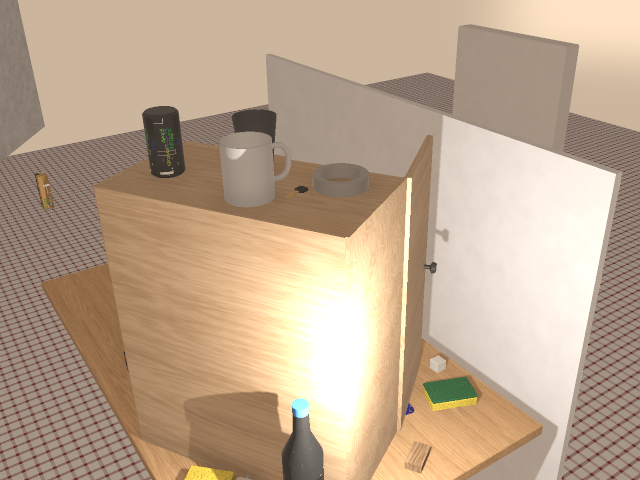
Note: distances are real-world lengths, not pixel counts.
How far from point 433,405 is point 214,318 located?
24.33 inches

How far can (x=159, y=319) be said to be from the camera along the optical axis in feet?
4.304

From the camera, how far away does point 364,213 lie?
1.109 meters

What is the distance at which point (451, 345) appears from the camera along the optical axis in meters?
1.873

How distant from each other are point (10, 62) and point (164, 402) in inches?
191.74

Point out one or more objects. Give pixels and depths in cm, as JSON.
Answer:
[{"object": "sponge", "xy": [449, 393], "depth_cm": 159.6}]

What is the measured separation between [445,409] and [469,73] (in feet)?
5.520

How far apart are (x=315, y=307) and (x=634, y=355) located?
2305mm

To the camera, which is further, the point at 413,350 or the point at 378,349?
the point at 413,350

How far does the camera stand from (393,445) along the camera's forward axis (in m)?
1.489

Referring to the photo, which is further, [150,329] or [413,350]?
[413,350]

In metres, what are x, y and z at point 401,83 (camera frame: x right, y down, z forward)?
(0.859, -1.650, 7.093)

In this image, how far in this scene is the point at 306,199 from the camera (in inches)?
45.83

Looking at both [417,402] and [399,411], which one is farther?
[417,402]

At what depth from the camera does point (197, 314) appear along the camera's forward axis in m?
1.256

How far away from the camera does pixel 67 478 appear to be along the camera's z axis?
237.7cm

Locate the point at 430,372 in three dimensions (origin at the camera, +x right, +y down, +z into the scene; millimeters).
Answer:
(281, 337, 1711)

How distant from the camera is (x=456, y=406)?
1.590 meters
